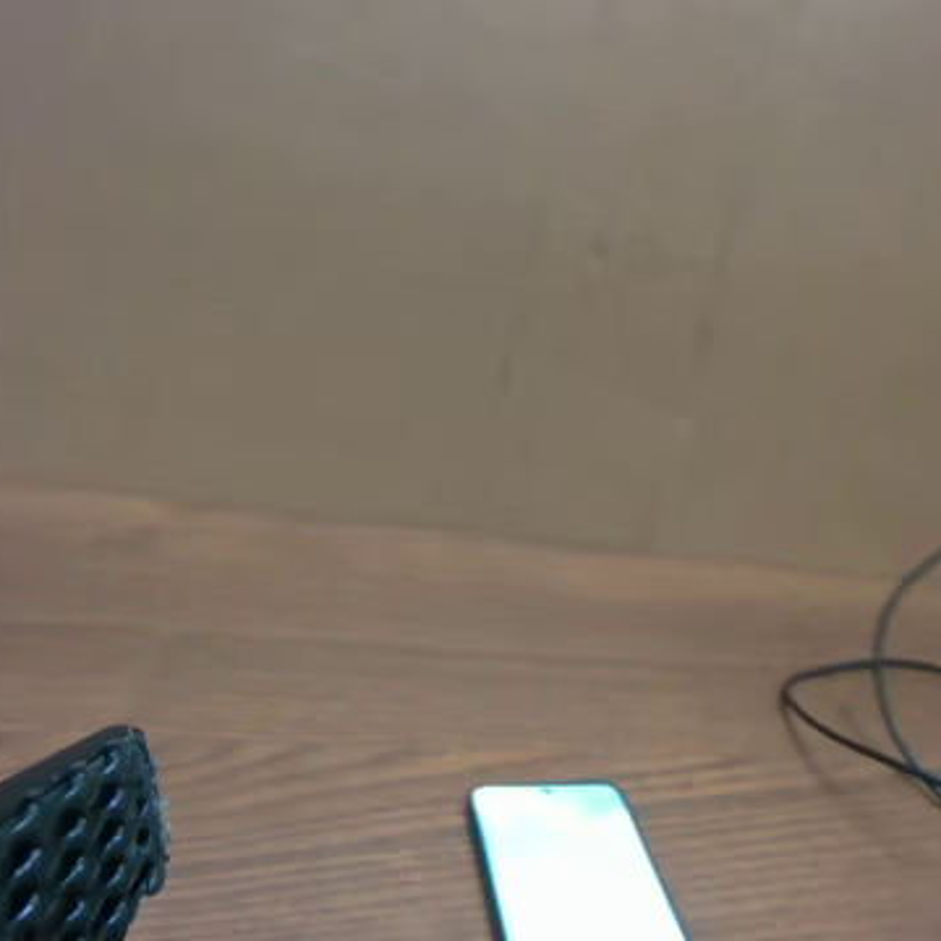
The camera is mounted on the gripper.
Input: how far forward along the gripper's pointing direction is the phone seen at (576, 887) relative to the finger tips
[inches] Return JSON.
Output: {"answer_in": 6.6}
